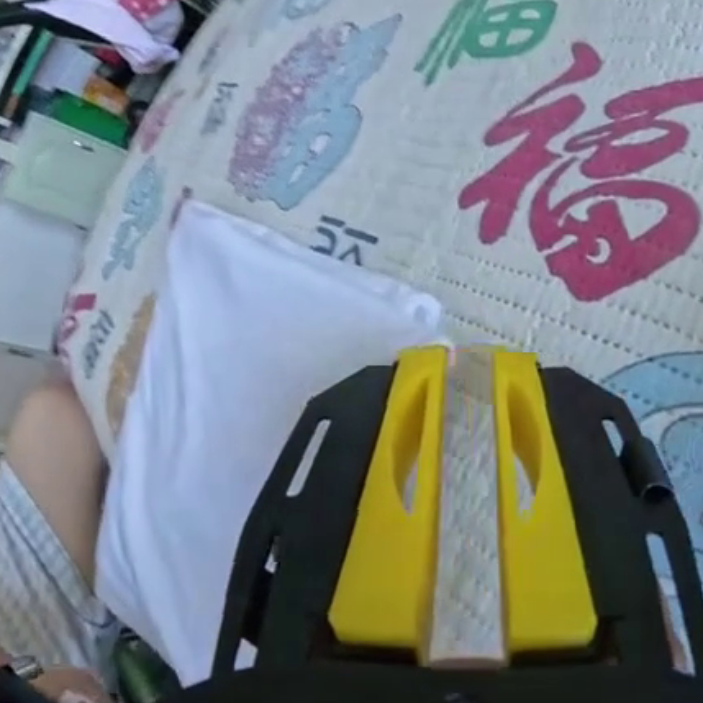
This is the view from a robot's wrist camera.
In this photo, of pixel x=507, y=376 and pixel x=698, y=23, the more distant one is pixel x=698, y=23.
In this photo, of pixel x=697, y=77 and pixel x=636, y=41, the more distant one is pixel x=636, y=41.
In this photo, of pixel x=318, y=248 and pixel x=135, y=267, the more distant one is pixel x=135, y=267.
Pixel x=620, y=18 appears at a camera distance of 15.3cm.
